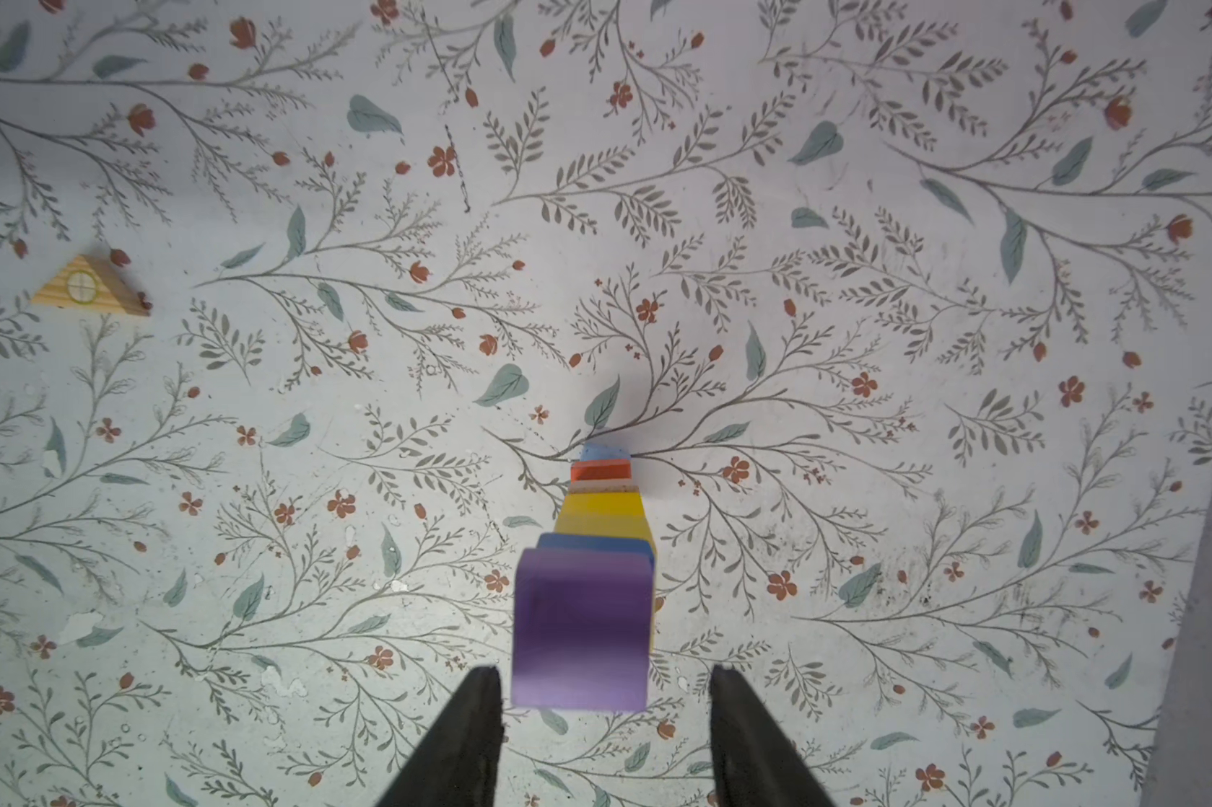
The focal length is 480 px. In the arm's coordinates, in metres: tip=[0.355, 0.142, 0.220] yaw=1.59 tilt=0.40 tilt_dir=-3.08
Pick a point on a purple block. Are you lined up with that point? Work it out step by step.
Purple block: pixel (582, 629)
Where the gripper would land: (600, 664)
Gap right in the image ≈ -0.004 m
Gap up in the image ≈ 0.007 m
Image right, in the arm's axes = (cos(yaw), sin(yaw)) = (cos(1.59), sin(1.59)) = (-0.019, 1.000)
Image up, in the arm's axes = (-sin(yaw), cos(yaw)) = (-1.000, -0.019)
Move = gap right × image right + gap up × image up = -0.004 × (-0.019, 1.000) + 0.007 × (-1.000, -0.019) = (-0.007, -0.004) m
New position = tip + move = (0.355, 0.142) + (-0.007, -0.004) = (0.348, 0.138) m
Length of the move = √((-0.007)² + (-0.004)²) = 0.008 m
Lined up (within 0.02 m)? 0.008 < 0.02, so yes
